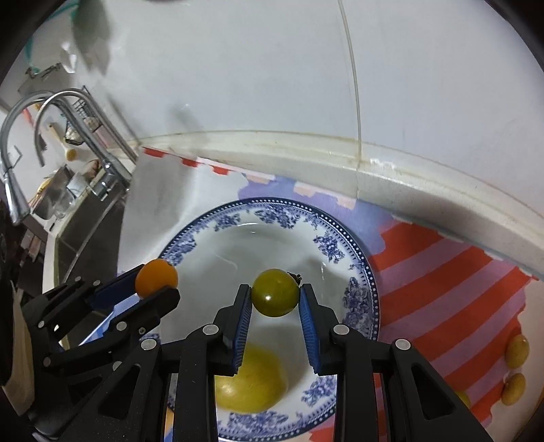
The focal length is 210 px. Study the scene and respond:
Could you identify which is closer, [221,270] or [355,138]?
[355,138]

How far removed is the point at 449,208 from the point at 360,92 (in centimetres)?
11.1

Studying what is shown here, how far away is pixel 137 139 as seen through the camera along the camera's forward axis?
401mm

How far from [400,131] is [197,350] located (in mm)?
175

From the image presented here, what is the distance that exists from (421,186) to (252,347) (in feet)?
0.543

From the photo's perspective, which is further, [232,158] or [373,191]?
[232,158]

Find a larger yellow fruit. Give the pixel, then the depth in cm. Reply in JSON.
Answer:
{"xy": [251, 381], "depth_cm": 9.3}

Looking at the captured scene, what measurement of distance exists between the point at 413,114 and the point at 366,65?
0.045 m

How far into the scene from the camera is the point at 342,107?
0.428 ft

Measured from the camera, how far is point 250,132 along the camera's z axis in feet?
0.683

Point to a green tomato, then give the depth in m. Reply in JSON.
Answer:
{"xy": [275, 292], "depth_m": 0.112}

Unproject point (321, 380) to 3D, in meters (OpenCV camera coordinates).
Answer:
(0.030, 0.096, 0.111)

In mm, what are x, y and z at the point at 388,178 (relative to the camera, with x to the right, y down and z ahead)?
(90, -44, 144)

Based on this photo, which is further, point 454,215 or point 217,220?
point 217,220

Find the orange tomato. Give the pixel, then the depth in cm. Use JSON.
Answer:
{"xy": [156, 277], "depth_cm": 12.9}

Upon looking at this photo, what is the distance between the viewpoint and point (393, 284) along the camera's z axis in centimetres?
13.9

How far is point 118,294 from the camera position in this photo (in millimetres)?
118

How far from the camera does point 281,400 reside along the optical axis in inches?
4.31

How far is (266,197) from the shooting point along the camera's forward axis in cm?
20.6

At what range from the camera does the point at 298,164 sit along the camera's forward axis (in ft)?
0.624
